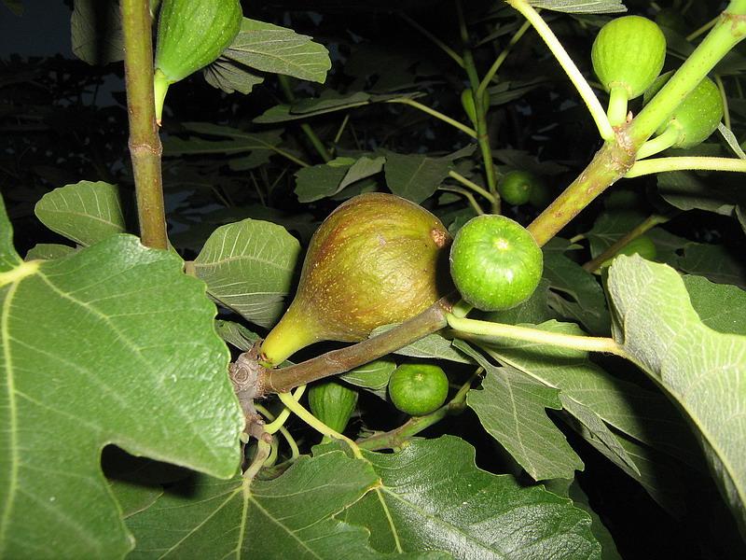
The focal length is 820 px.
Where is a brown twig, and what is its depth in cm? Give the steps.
Pixel: (360, 350)
Edge pixels: (263, 389), (451, 307)
Apparent size = √((451 - 263)² + (389 - 307)²) = 205 px
Physical size ≈ 6.2 cm
Distance = focal length × physical size / apparent size = 820 × 6.2 / 205 = 24.8 cm
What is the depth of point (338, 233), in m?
0.26
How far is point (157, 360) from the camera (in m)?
0.20
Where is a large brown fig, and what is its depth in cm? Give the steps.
Pixel: (363, 274)
Edge pixels: (262, 358), (434, 217)
Apparent size = √((434 - 262)² + (358 - 217)²) = 222 px
Physical size ≈ 7.2 cm
Distance = focal length × physical size / apparent size = 820 × 7.2 / 222 = 26.6 cm
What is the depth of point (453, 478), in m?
0.29
